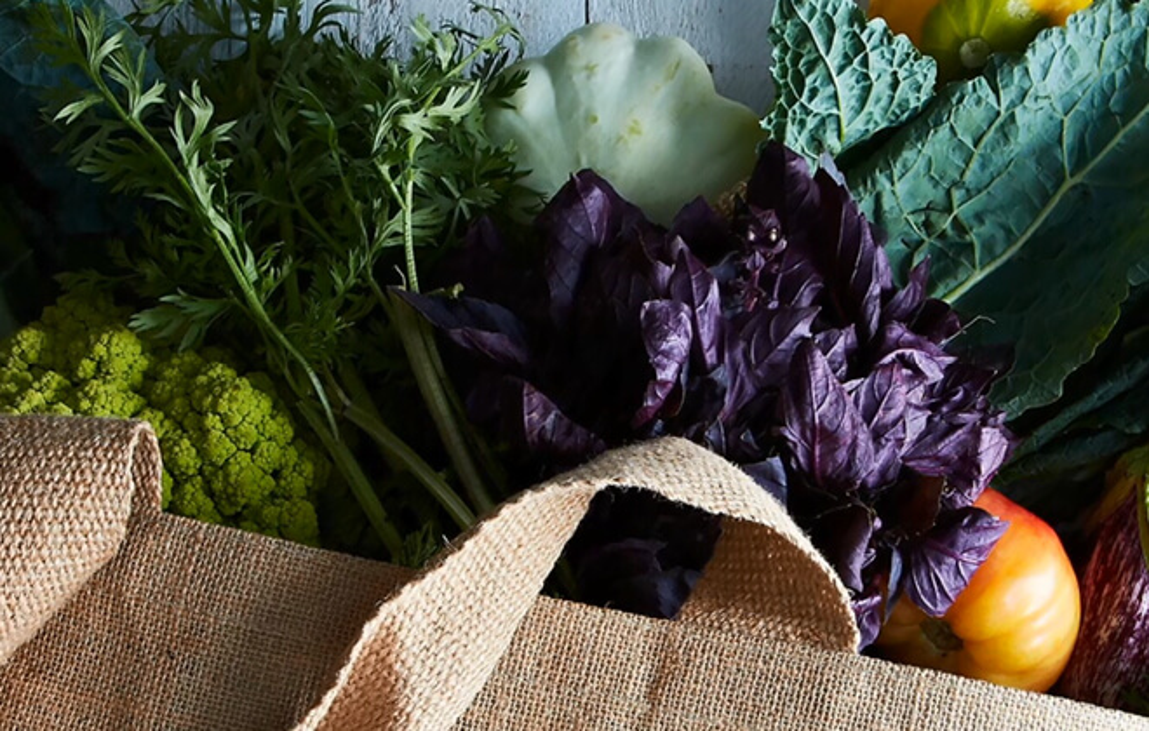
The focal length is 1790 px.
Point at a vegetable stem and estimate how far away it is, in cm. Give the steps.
Pixel: (437, 397)
Opposite edges: (394, 295), (484, 512)
Apparent span = sqrt((484 - 394)**2 + (512 - 295)**2) = 235 px
Real span ~ 8.5 cm
Depth = focal length * real span / apparent span = 1790 * 8.5 / 235 = 64.7 cm
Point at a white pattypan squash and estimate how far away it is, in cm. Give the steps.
Pixel: (627, 120)
Opposite edges: (491, 107), (756, 145)
Apparent span = sqrt((756 - 491)**2 + (145 - 107)**2) = 268 px
Real span ~ 10.7 cm
Depth = focal length * real span / apparent span = 1790 * 10.7 / 268 = 71.5 cm
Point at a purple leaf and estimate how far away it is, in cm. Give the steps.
Pixel: (852, 260)
Opposite edges: (827, 174), (871, 336)
Apparent span = sqrt((871 - 827)**2 + (336 - 174)**2) = 168 px
Real span ~ 6.0 cm
Depth = focal length * real span / apparent span = 1790 * 6.0 / 168 = 63.9 cm
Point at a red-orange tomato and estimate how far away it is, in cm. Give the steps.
Pixel: (1000, 611)
Opposite edges: (928, 667), (1068, 557)
Apparent span = sqrt((1068 - 928)**2 + (667 - 557)**2) = 178 px
Real span ~ 6.7 cm
Depth = focal length * real span / apparent span = 1790 * 6.7 / 178 = 67.4 cm
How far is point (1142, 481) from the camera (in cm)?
69.2
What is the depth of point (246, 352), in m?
0.687
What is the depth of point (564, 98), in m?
0.714
